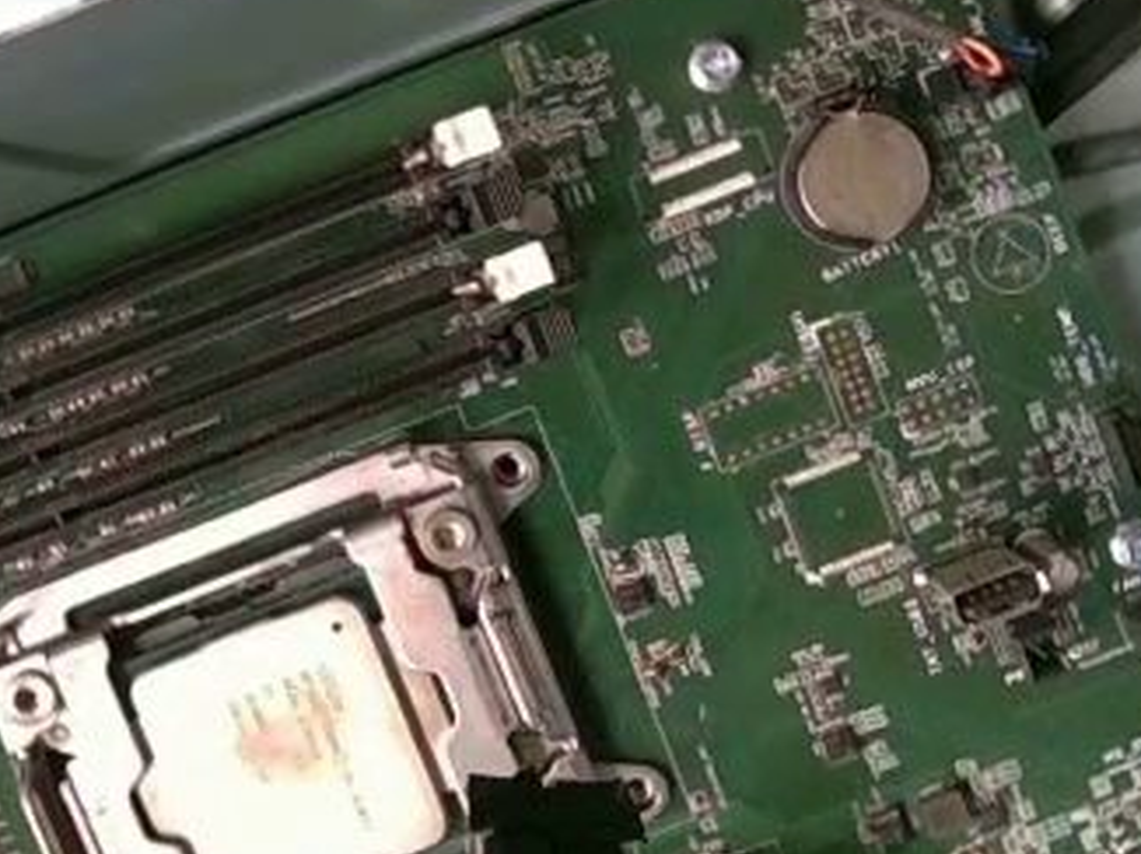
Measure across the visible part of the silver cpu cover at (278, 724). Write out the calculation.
Physical size: about 8.2 cm
Opposite edges: (39, 818), (531, 625)
Size in the image = sqrt((531 - 39)^2 + (818 - 625)^2) = 529 px
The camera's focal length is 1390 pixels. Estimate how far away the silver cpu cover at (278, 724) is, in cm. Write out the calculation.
Distance = focal length * physical size / size in the image = 1390 * 8.2 / 529 = 21.5 cm
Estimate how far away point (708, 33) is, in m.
0.213
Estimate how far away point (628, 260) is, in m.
0.215
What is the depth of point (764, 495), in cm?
21.7
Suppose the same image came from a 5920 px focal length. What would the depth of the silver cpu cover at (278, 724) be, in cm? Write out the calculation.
Distance = focal length * physical size / size in the image = 5920 * 8.2 / 529 = 91.8 cm
